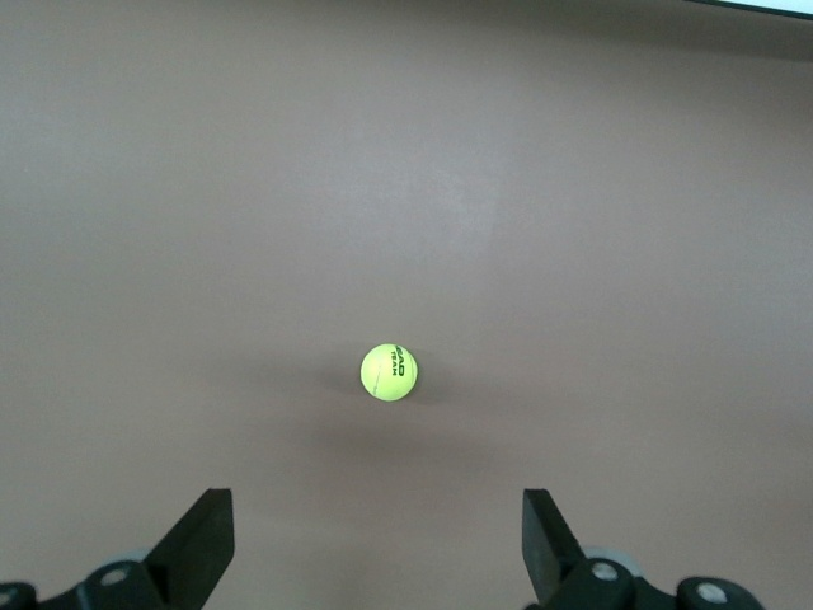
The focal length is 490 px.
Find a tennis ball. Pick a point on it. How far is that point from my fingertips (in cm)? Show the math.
Where the fingertips would meet: at (379, 496), depth ~ 16.4 cm
Tennis ball: at (390, 371), depth ~ 55.2 cm
Forward = object depth - fingertip depth = 55.2 - 16.4 = 38.8 cm
Right of the fingertips ~ -1.2 cm
Down from the fingertips ~ 0.6 cm
Total distance = sqrt(forward**2 + right**2 + down**2) = sqrt(38.8**2 + (-1.2)**2 + 0.6**2) = 38.8 cm
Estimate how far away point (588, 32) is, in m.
0.572
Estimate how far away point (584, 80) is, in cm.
57.7
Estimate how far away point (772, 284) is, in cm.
59.5
